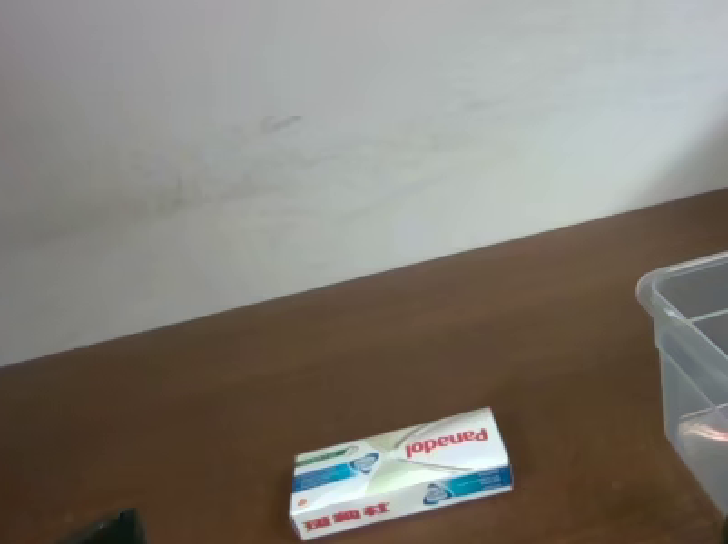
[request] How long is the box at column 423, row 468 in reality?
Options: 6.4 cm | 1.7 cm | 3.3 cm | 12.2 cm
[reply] 12.2 cm
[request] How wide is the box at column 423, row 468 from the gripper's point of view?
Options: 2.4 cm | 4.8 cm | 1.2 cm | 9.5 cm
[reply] 4.8 cm
